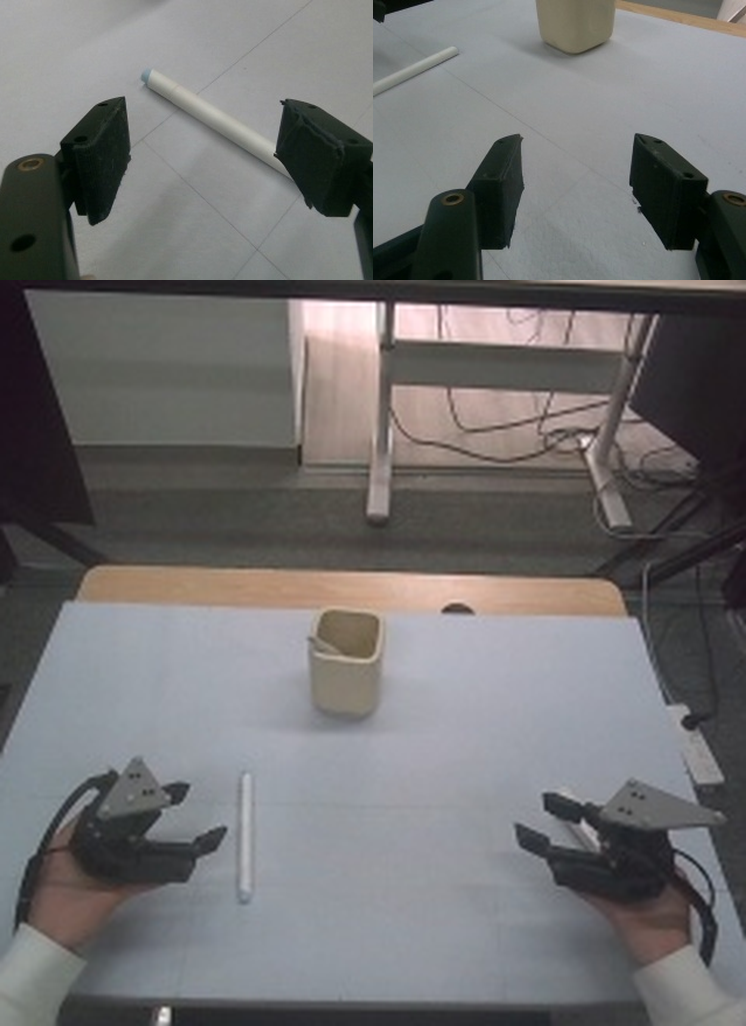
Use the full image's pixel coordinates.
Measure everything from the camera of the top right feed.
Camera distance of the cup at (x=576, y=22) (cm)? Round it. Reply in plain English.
The camera sees the cup at (x=576, y=22) at a depth of 29 cm.
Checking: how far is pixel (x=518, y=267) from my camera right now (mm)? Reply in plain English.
From the viewpoint of this photo, pixel (x=518, y=267) is 147 mm away.
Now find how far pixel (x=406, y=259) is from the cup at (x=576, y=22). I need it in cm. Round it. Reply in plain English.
The segment joining the cup at (x=576, y=22) and pixel (x=406, y=259) has a length of 29 cm.
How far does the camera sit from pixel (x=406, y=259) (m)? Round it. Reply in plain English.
Pixel (x=406, y=259) has a depth from the camera of 0.06 m.
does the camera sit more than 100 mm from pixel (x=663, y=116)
yes
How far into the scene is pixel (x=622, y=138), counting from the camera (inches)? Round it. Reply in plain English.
From the viewpoint of this photo, pixel (x=622, y=138) is 8 in away.
